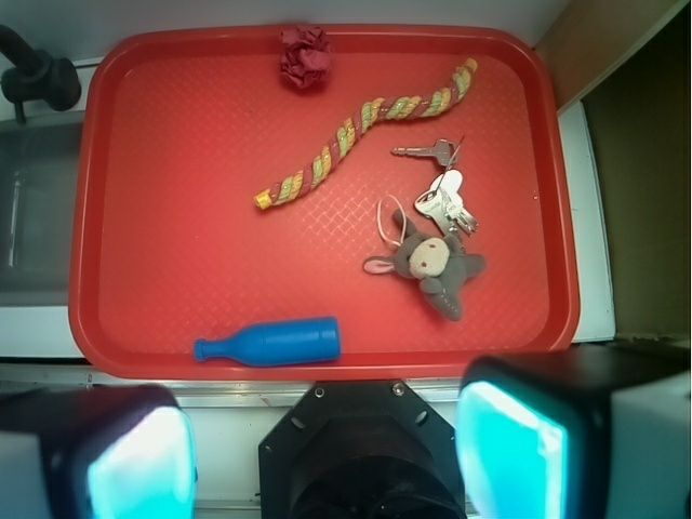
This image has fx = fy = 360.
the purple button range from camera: purple button not visible
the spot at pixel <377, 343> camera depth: 11.3 inches
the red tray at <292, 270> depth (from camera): 11.5 inches
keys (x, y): <443, 195>
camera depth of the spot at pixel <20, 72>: 10.8 inches
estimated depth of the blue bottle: 10.1 inches
